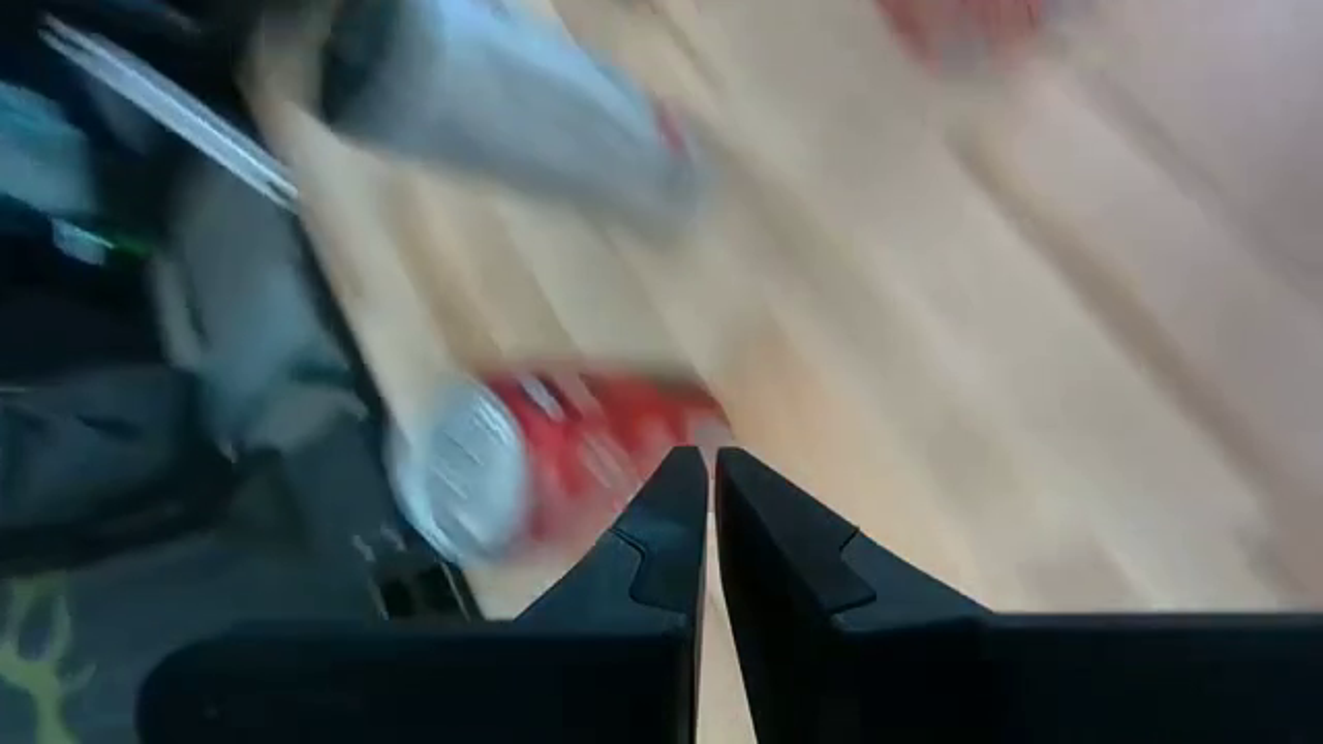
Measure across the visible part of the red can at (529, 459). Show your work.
True size ~ 13.1 cm
Endpoints: (395, 485), (726, 422)
Apparent size = sqrt((726 - 395)**2 + (485 - 422)**2) = 337 px
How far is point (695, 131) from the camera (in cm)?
29.4
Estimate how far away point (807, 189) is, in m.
0.268
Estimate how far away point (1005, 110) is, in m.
0.229
